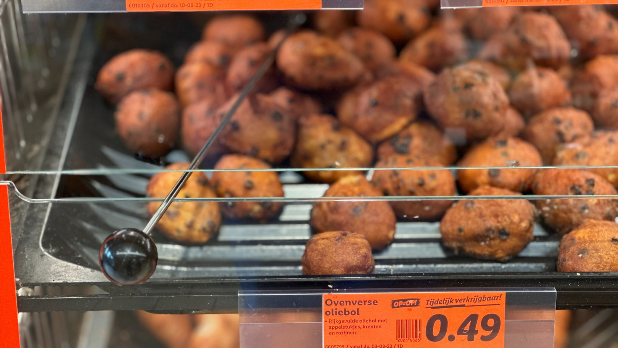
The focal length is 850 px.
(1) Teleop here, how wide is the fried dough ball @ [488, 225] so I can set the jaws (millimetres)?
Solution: around 77 millimetres
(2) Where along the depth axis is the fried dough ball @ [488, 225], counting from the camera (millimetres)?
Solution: around 689 millimetres
